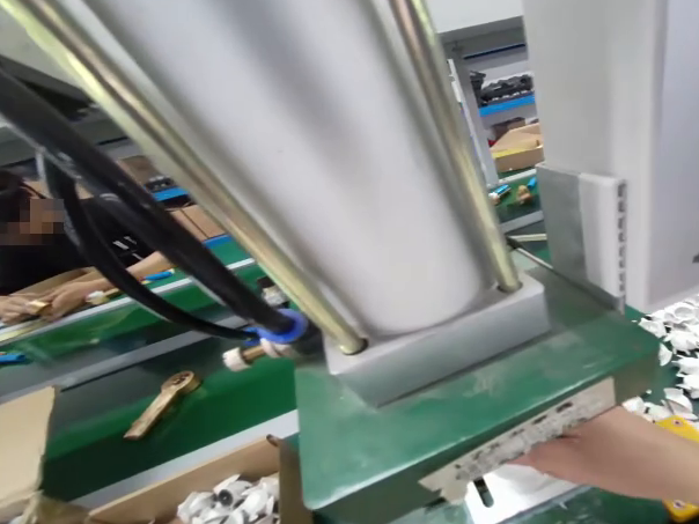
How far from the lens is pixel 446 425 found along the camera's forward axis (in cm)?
10.8

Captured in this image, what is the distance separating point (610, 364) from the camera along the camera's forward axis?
100 mm

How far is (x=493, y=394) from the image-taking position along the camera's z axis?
4.30 inches

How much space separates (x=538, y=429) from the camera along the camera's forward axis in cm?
10.8

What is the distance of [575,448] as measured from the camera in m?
0.175

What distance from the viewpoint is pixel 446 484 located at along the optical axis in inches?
4.28

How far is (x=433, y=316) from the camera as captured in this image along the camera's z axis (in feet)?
0.386

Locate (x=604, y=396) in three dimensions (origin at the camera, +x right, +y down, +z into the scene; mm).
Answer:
(84, 61, 106)

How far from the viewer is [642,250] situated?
0.094 metres

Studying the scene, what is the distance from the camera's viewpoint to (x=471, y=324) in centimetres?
11.3
